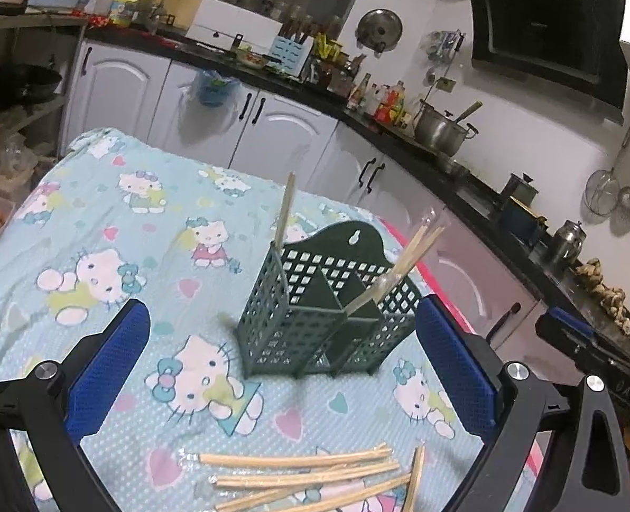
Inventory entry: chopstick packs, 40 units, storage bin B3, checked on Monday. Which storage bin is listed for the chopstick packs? The chopstick packs are listed in storage bin B3.
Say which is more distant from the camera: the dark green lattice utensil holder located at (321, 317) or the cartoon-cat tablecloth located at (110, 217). the cartoon-cat tablecloth
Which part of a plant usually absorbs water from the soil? The roots
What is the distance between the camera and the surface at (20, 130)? approximately 849 mm
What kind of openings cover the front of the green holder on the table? A grid of small holes
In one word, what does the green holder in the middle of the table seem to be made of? Plastic
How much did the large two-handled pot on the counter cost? The photo can't tell us what the pot cost.
